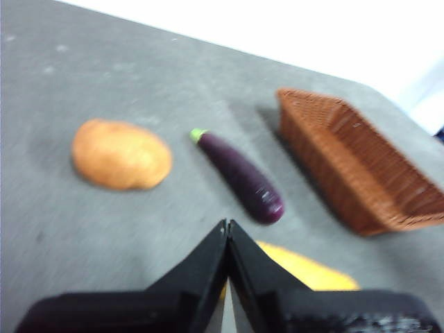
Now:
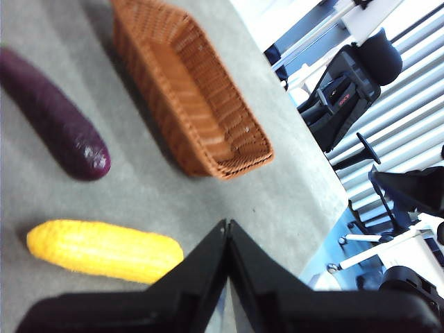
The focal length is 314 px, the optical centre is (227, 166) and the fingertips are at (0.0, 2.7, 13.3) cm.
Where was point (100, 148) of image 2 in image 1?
[274, 196]
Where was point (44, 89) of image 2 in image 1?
[235, 155]
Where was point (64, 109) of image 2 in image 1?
[248, 167]
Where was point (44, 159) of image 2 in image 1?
[234, 207]
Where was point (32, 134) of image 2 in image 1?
[226, 189]
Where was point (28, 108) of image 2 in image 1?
[224, 169]
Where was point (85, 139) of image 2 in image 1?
[263, 187]
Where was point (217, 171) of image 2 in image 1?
[388, 219]
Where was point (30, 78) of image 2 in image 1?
[225, 149]
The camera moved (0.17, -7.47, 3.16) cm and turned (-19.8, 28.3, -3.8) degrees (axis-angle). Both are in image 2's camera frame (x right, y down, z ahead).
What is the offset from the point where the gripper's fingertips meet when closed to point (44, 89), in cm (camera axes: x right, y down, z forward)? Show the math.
In image 1: (235, 155)
Lens distortion: small
Corrected for the turn = (235, 155) rotated by (19.8, -28.3, 3.8) degrees = (65, 24)
Parallax in y = 24 - 89 = -65 px
Pixels from centre = 24 - 166 = -142 px
Depth = (focal length * move down - pixels from centre * move ahead) / parallax = (314 * (-7.47) - (-142) * 3.16) / (-65) = (-2345.58 - (-448.72)) / (-65) = -1896.86 / (-65) = 29.2 cm
Right of the camera = (x - centre x) * depth / focal length = (44 - 227) * 29.2 / 314 = -17.0 cm
Down from the camera = (y - centre y) * depth / focal length = (89 - 166) * 29.2 / 314 = -7.2 cm
Offset = (right, down, depth) - fingertips = (-17.0, -7.2, 29.2) - (0.0, 2.7, 13.3) = (-17.0, -9.9, 15.9) cm
Would closing now pinch that exact spot? no
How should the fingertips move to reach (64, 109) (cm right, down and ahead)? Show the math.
In image 1: (248, 167)
Lens distortion: small
Corrected for the turn = (248, 167) rotated by (19.8, -28.3, 3.8) degrees = (82, 42)
Parallax in y = 42 - 109 = -67 px
Pixels from centre = 42 - 166 = -124 px
Depth = (focal length * move down - pixels from centre * move ahead) / parallax = (314 * (-7.47) - (-124) * 3.16) / (-67) = (-2345.58 - (-391.84)) / (-67) = -1953.74 / (-67) = 29.2 cm
Right of the camera ~ -14.9 cm
Down from the camera ~ -5.3 cm
Offset = (right, down, depth) - fingertips = (-14.9, -5.3, 29.2) - (0.0, 2.7, 13.3) = (-14.9, -8.0, 15.9) cm
Would closing now pinch that exact spot? no
